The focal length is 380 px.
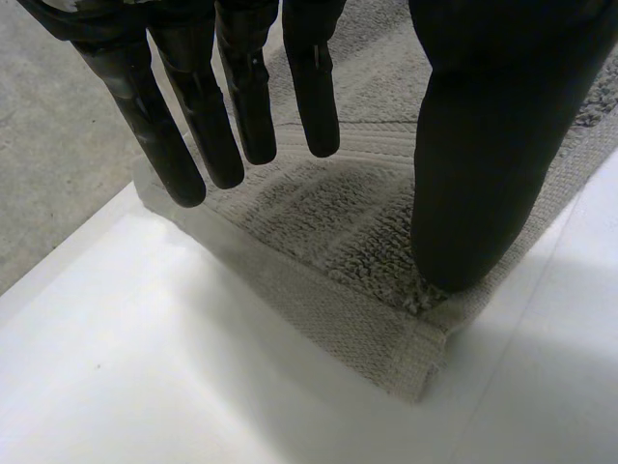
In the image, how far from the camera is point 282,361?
0.386ft

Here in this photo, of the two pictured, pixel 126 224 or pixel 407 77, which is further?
pixel 126 224

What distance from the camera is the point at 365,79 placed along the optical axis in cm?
24.6

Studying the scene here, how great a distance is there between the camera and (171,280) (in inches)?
7.99

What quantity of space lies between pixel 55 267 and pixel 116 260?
17.1 centimetres

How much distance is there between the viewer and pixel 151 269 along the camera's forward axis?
230 millimetres

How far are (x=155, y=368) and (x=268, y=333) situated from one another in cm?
5.7

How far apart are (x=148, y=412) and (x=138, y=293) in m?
0.09

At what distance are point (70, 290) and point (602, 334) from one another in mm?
326

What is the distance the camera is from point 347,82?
25.9 centimetres

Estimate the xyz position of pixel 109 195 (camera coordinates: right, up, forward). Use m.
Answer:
(-0.276, 0.054, 0.520)

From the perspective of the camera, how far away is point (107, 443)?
136 mm

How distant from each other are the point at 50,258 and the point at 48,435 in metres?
0.36

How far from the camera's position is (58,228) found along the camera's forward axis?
1.601 ft

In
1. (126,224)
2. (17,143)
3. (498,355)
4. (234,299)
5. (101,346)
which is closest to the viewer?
(498,355)

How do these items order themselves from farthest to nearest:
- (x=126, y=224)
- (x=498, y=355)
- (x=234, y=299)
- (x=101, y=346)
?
(x=126, y=224)
(x=101, y=346)
(x=234, y=299)
(x=498, y=355)

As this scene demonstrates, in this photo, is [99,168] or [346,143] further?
[99,168]

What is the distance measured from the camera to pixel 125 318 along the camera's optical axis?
7.89 inches

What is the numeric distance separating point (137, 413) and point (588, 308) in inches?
5.74

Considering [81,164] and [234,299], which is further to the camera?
[81,164]

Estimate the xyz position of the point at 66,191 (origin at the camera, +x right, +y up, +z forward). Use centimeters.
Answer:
(-31.7, 5.6, 48.8)

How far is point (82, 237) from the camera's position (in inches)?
17.26

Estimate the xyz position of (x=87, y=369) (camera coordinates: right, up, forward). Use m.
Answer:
(-0.109, -0.066, 0.185)
